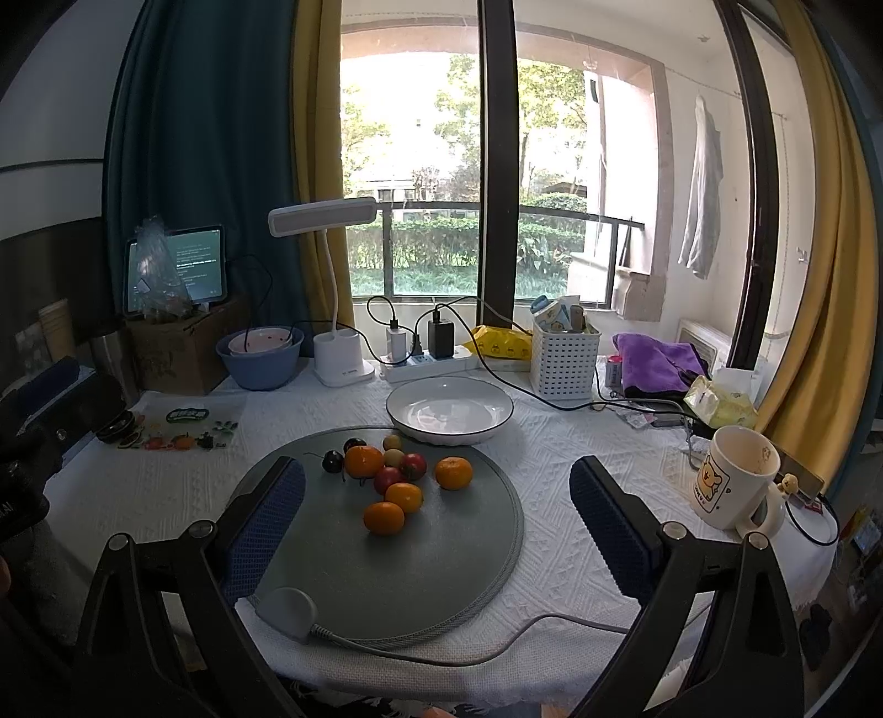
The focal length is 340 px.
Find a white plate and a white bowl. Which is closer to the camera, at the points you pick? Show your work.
White plate: at (436, 410), depth ~ 50.1 cm
White bowl: at (262, 337), depth ~ 59.6 cm
Depths: 50.1 < 59.6
Closer: white plate
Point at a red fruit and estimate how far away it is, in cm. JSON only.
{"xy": [412, 464], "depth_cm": 35.7}
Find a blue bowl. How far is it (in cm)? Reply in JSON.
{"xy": [268, 370], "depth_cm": 52.0}
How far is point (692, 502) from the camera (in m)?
0.28
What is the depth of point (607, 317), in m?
2.09
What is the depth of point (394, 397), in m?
0.50
